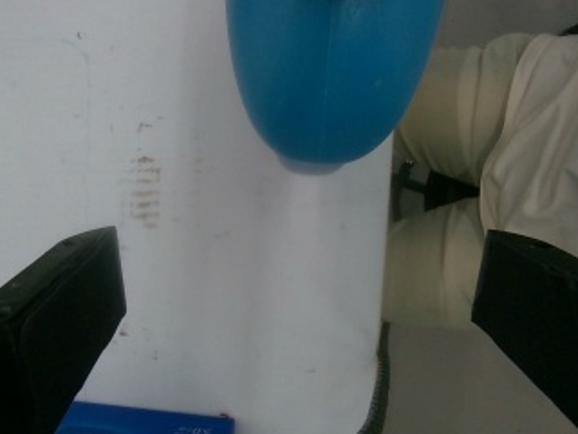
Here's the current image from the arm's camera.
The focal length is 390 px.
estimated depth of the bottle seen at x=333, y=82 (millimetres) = 90
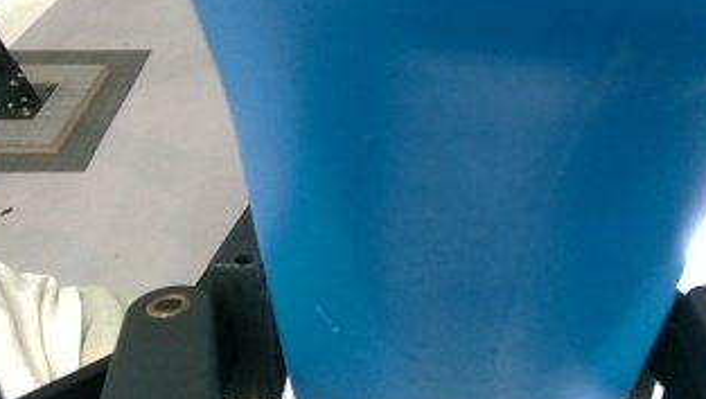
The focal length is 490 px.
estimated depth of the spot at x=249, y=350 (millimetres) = 81
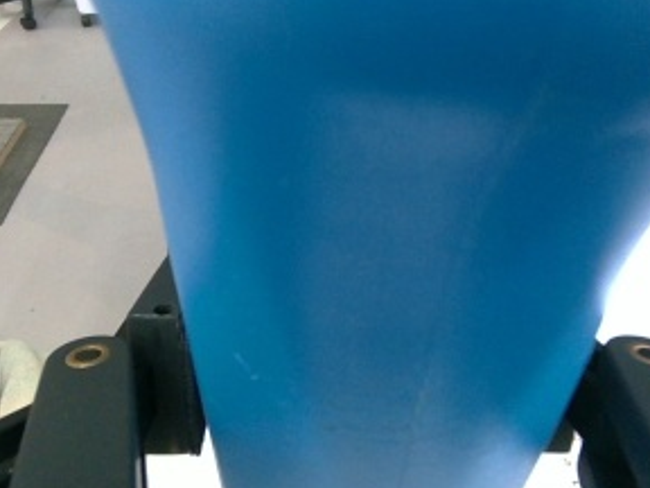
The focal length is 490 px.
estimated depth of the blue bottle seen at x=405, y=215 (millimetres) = 47
